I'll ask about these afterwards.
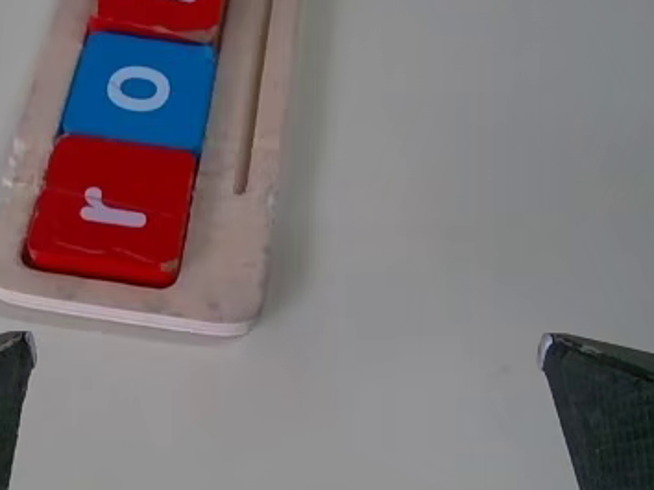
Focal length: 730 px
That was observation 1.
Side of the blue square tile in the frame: left.
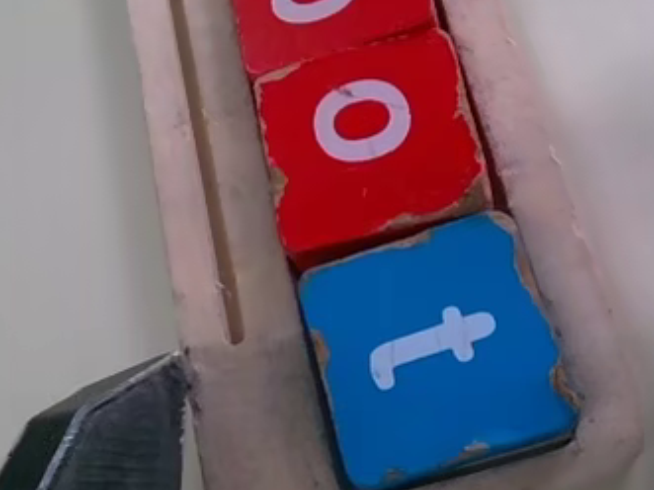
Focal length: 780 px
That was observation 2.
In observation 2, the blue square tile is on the right.
